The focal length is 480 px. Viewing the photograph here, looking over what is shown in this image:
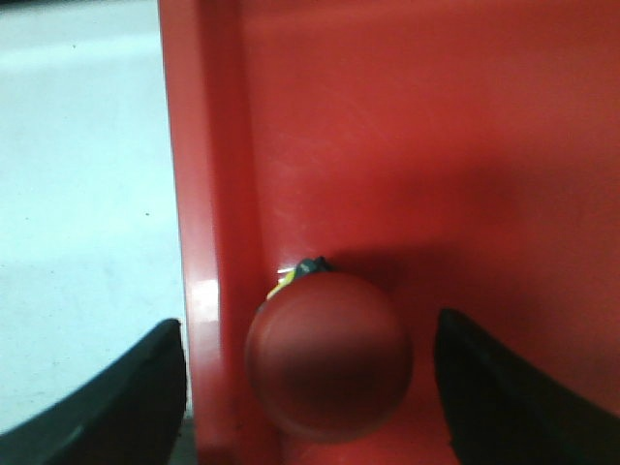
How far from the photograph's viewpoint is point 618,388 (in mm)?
176

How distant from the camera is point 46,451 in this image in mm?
64

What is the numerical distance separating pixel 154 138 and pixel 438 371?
5.48 inches

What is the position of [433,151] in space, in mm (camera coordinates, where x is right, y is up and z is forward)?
(49, 27, 184)

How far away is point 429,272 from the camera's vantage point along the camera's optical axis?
0.598ft

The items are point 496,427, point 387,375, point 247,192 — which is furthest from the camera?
point 247,192

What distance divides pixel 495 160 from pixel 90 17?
0.171 meters

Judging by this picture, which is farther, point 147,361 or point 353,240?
point 353,240

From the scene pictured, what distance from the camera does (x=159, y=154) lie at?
7.55 inches

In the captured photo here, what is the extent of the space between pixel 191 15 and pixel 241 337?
110 millimetres

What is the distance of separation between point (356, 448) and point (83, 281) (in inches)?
4.86

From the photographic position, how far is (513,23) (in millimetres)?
184

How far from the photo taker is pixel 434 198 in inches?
7.22

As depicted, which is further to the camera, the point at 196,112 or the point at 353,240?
the point at 353,240

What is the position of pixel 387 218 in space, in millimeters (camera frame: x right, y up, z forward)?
(31, 1, 184)

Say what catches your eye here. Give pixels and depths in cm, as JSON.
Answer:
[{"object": "red tray", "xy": [436, 145], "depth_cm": 18.4}, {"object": "red button", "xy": [328, 359], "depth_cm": 10.9}]

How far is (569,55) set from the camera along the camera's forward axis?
182mm

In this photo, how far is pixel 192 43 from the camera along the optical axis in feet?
0.525
